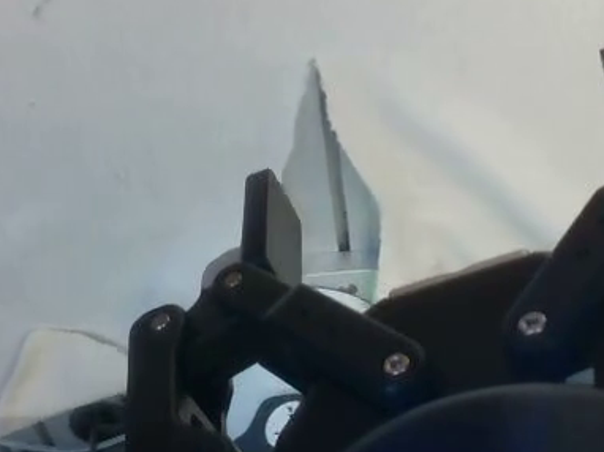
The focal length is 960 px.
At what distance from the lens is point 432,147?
609 millimetres

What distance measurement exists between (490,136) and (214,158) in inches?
6.90

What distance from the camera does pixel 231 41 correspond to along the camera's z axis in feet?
1.82

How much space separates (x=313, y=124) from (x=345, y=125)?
2.0 centimetres

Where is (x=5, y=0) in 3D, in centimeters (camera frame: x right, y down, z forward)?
(-16.2, -12.3, 53.7)

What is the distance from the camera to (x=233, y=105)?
0.59 m

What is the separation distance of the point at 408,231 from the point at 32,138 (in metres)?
0.25

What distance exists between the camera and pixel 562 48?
22.00 inches

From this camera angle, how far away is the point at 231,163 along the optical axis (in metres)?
0.62

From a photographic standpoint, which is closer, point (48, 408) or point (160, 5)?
point (160, 5)

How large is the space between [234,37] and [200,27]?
0.02 meters

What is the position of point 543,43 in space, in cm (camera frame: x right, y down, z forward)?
(13.9, -10.5, 55.6)

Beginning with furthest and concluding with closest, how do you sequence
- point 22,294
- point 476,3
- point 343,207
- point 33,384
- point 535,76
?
point 33,384 → point 22,294 → point 343,207 → point 535,76 → point 476,3

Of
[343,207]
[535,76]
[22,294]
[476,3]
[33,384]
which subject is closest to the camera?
[476,3]

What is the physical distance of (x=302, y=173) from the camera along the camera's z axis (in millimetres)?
623

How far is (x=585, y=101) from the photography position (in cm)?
58.5

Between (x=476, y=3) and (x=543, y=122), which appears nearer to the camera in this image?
(x=476, y=3)

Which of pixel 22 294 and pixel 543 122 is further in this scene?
pixel 22 294

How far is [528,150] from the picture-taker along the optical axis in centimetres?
61.1

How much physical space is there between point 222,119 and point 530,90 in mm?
187

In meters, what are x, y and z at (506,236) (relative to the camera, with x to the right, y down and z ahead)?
(0.142, 0.007, 0.662)

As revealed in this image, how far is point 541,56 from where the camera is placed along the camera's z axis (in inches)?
22.13

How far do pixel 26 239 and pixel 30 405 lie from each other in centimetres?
18.4
